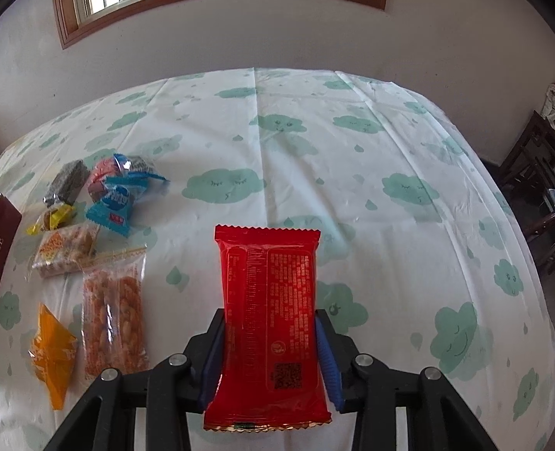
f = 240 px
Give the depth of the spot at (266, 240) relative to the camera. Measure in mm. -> 133 mm.
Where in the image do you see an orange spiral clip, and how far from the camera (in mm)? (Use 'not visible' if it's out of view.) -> not visible
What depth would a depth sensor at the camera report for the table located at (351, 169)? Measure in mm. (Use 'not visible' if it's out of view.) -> 226 mm.
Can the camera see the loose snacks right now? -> Yes.
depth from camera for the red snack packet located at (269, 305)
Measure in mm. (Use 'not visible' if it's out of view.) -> 111 mm.
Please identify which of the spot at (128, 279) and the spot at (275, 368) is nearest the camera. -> The spot at (275, 368).
